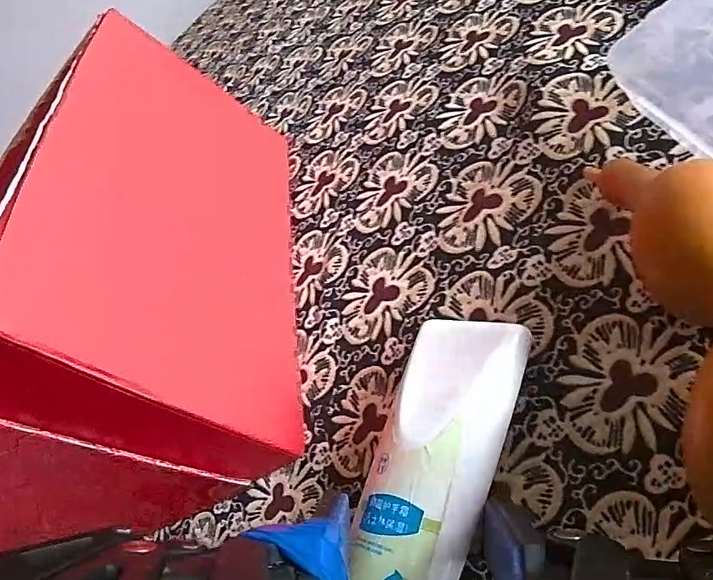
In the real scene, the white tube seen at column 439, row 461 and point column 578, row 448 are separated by 43mm, point to point.
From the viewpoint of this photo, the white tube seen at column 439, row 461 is 132mm away.
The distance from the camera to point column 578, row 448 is 149mm.
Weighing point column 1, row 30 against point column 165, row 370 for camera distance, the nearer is point column 165, row 370.
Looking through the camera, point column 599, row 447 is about 145mm away.
